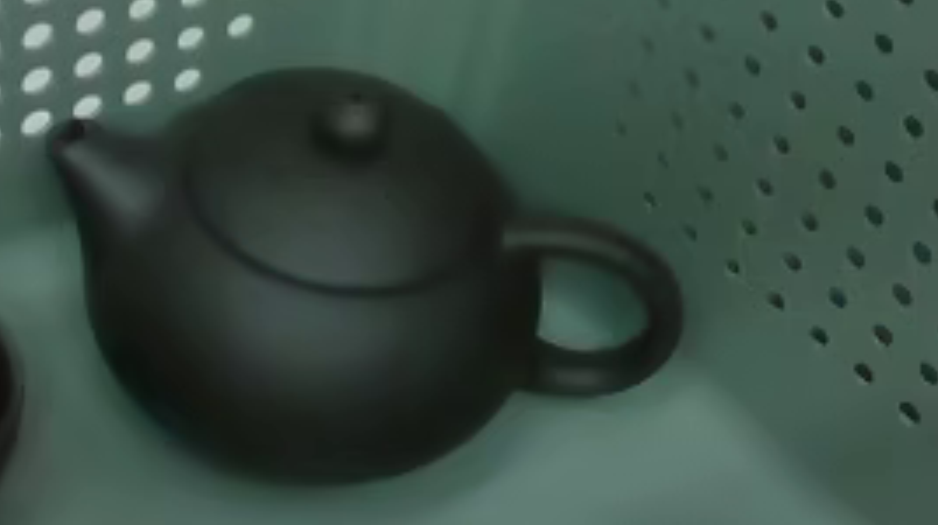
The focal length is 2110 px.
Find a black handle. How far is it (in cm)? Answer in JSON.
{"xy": [565, 372], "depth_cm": 39.0}
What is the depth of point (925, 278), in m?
0.35
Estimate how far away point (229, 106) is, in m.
0.38
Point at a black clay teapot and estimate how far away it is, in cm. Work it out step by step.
Position in the image: (313, 302)
Edge pixels: (95, 333), (553, 219)
Span in pixels = √((553 - 95)² + (333 - 219)²) = 472 px
True span ≈ 8.5 cm
Distance = focal length × true span / span in pixels = 2110 × 8.5 / 472 = 38.0 cm
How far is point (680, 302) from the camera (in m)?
0.40
